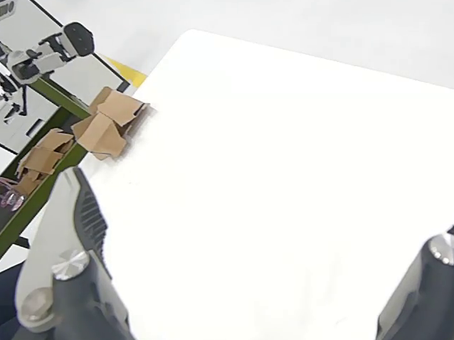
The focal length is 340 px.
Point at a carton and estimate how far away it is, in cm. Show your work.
Pixel: (100, 134)
Opposite edges: (88, 151), (128, 96)
Size in the image = √((128 - 88)² + (151 - 96)²) = 68 px
True size ≈ 13.7 cm
Distance from the camera = focal length × true size / size in the image = 340 × 13.7 / 68 = 68.5 cm
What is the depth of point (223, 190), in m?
0.507
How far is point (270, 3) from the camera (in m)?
1.809
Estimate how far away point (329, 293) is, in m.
0.363
